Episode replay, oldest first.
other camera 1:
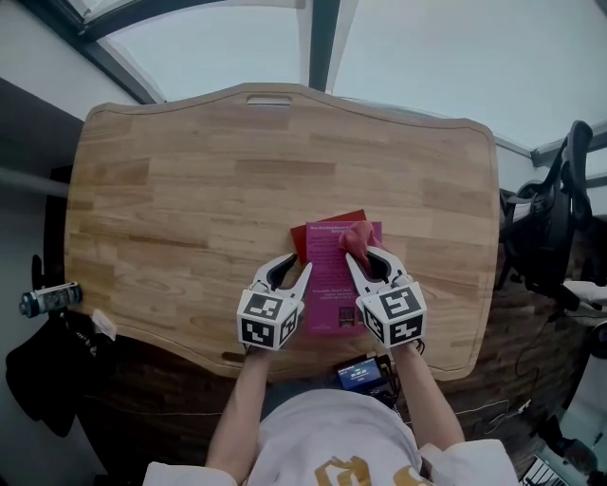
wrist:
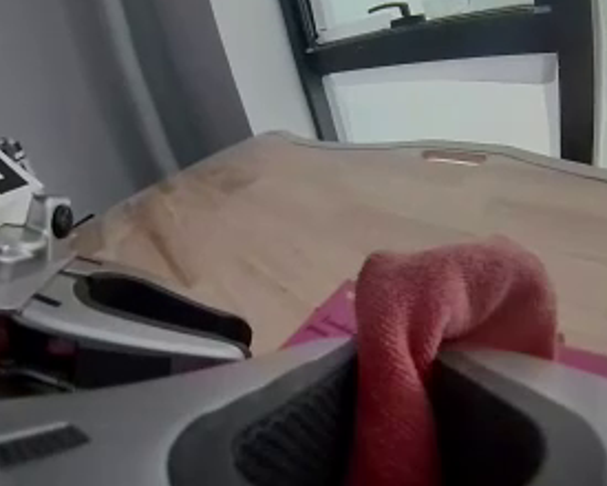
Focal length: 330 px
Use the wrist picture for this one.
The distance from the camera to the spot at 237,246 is 456 mm.
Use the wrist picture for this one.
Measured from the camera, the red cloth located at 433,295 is 79 mm away.
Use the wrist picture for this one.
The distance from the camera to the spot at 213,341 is 165 mm.
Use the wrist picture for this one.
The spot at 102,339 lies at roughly 140 mm from the camera.
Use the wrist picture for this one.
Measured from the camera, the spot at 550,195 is 301 mm away.
